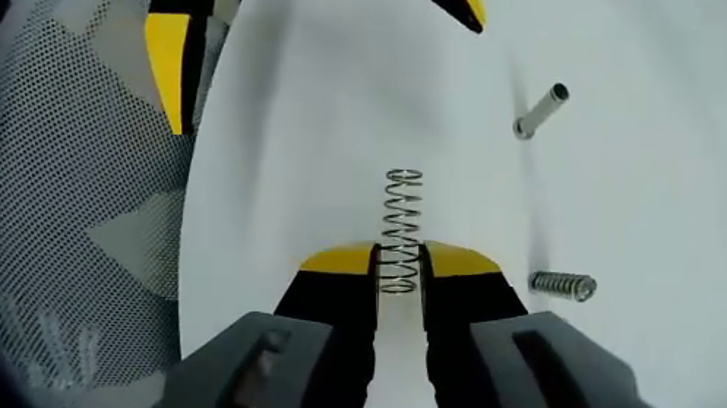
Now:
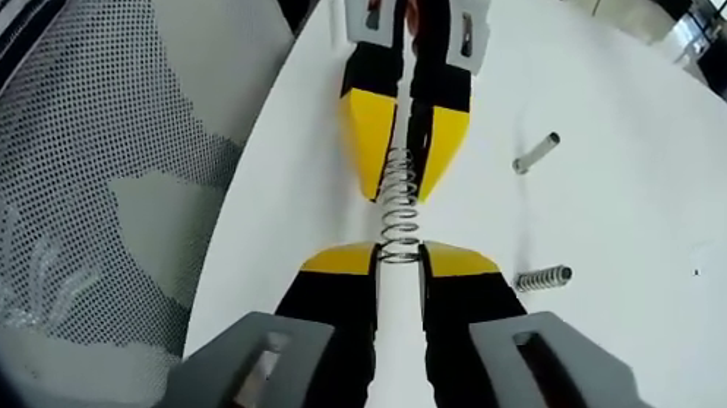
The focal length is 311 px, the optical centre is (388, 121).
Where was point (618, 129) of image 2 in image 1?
[642, 49]
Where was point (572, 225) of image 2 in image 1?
[602, 189]
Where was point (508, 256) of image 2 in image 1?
[518, 248]
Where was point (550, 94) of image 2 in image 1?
[553, 18]
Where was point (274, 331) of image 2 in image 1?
on the gripper
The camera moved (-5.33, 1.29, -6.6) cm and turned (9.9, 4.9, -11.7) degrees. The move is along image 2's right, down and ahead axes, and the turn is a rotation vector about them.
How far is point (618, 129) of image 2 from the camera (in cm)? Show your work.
Match in image 1: (642, 49)
Lens distortion: too large to triangulate
Depth by eye ~ 37.0 cm
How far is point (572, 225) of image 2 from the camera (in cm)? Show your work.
Match in image 1: (602, 189)
Lens distortion: too large to triangulate
Depth by eye ~ 26.3 cm
